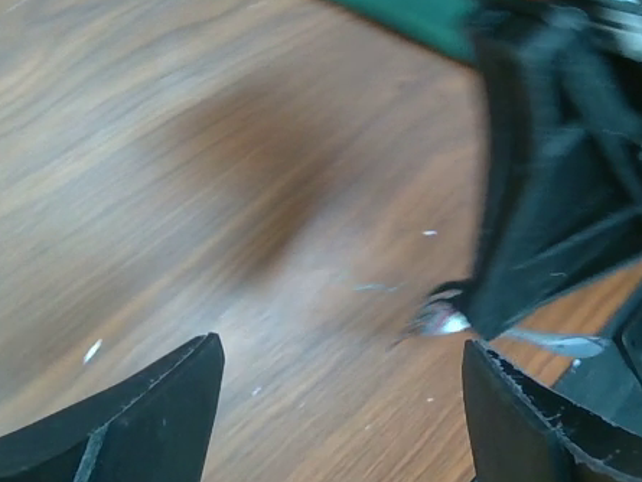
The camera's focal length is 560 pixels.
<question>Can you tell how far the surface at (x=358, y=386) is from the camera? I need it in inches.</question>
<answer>14 inches</answer>
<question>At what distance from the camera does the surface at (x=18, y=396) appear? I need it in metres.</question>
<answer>0.27 metres</answer>
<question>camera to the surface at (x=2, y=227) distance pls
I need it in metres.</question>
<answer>0.27 metres</answer>
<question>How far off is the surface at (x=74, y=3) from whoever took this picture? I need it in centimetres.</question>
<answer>29 centimetres</answer>
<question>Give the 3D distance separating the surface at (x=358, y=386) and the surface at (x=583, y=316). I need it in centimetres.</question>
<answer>21 centimetres</answer>
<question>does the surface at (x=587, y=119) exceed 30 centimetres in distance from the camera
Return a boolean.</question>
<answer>False</answer>
